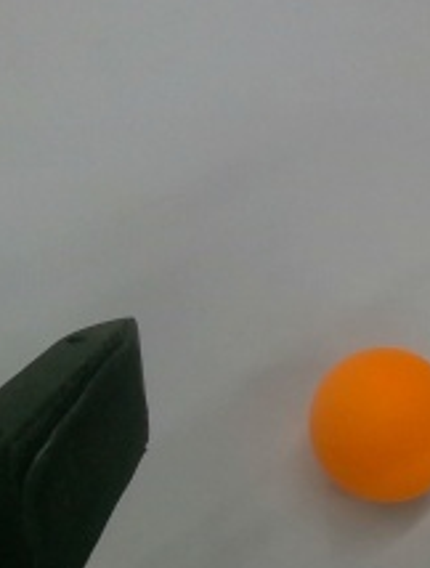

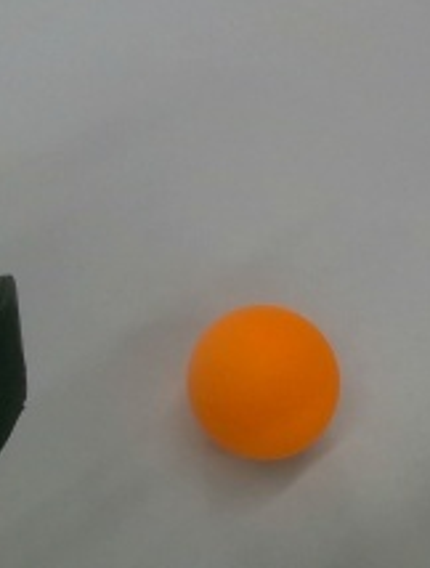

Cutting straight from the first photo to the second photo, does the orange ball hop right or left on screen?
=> left
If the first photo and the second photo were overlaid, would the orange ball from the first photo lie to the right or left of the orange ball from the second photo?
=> right
